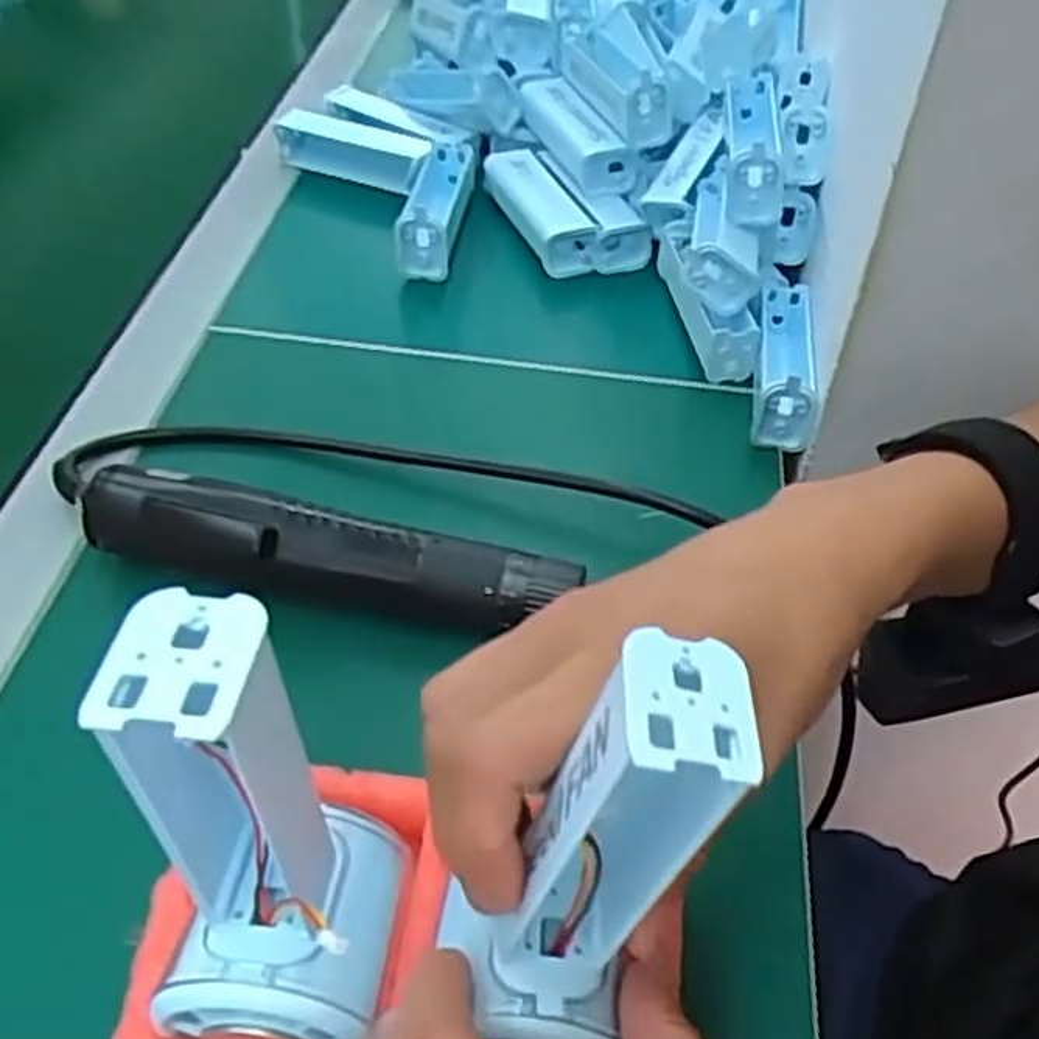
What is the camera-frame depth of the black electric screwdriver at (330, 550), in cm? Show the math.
Opposite edges: (80, 499), (542, 608)
Real size across the view: about 18.6 cm
Size in pixels = sqrt((542 - 80)^2 + (608 - 499)^2) = 475 px
Focal length: about 990 px
Depth = focal length * real size / size in pixels = 990 * 18.6 / 475 = 38.8 cm
